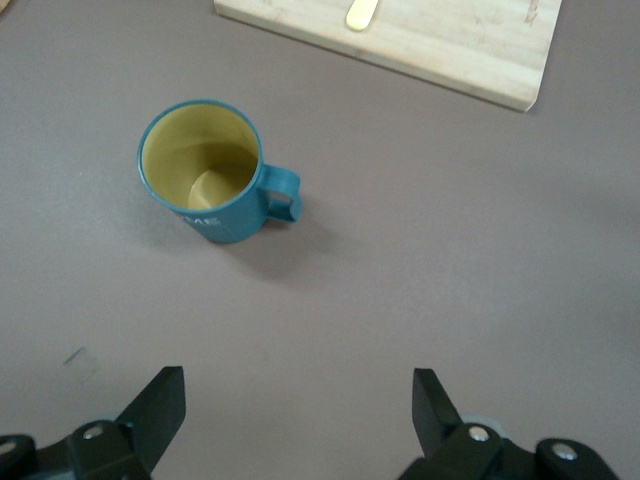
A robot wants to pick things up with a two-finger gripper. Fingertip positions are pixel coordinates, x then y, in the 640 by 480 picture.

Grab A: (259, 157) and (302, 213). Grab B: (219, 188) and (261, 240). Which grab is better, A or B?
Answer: B

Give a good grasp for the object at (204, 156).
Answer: [[188, 238], [276, 153]]

